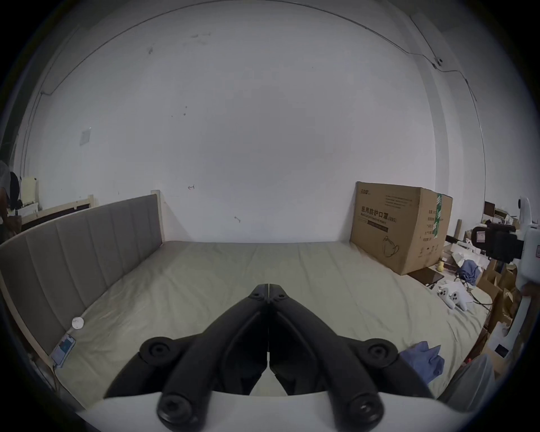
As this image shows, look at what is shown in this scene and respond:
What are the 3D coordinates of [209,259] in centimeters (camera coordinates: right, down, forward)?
(-34.1, 24.3, 84.4)

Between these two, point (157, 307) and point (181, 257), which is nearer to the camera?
point (157, 307)

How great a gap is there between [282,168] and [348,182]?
1.757ft

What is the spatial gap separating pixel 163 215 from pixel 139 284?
648 mm

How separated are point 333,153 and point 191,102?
1129 mm

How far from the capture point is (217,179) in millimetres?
1039

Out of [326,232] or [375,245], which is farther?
[326,232]

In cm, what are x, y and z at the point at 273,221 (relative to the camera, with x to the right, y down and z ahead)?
(2.1, 3.6, 114.8)

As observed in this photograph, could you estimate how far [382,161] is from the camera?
3.708 feet

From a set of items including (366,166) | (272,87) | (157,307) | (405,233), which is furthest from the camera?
(366,166)

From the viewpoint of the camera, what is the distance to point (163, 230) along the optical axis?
1.056m

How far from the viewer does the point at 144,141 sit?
2.928 feet

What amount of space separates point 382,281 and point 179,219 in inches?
52.89

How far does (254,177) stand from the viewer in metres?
1.067

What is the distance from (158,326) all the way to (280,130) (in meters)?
1.235

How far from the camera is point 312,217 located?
117.5 centimetres

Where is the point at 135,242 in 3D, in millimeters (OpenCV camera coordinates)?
(-755, 146, 677)

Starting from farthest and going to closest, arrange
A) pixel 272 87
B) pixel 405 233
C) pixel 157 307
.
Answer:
pixel 272 87 > pixel 405 233 > pixel 157 307

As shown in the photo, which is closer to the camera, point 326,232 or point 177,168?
point 177,168

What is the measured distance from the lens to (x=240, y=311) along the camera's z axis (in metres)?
0.074

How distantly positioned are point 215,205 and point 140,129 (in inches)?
35.76

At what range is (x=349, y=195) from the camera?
1.174 meters

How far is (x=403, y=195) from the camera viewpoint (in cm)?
69.6
